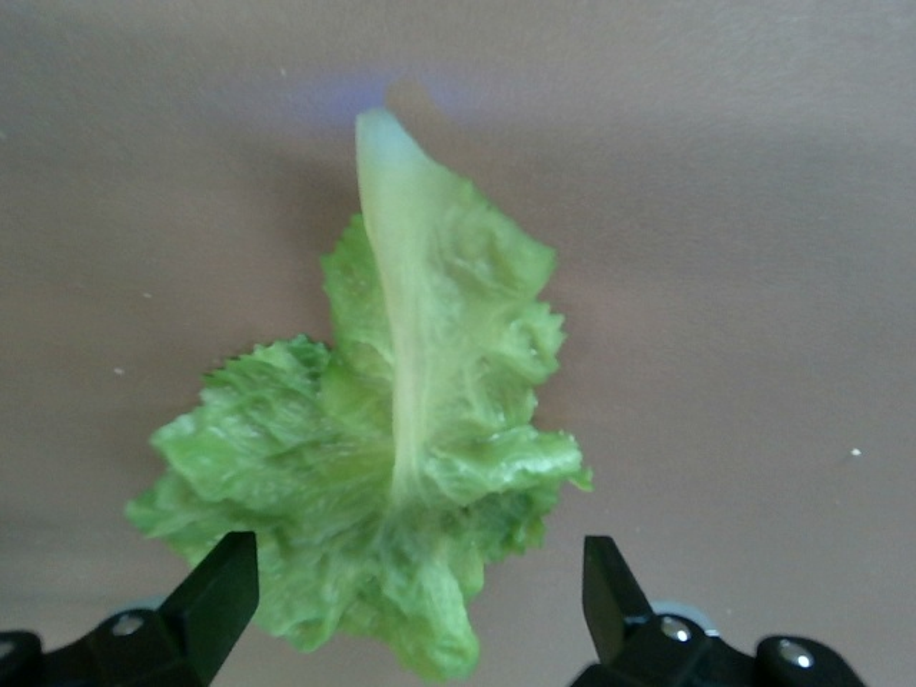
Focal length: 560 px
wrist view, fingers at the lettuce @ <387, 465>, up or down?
Up

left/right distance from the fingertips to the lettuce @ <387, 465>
0.3in to the left

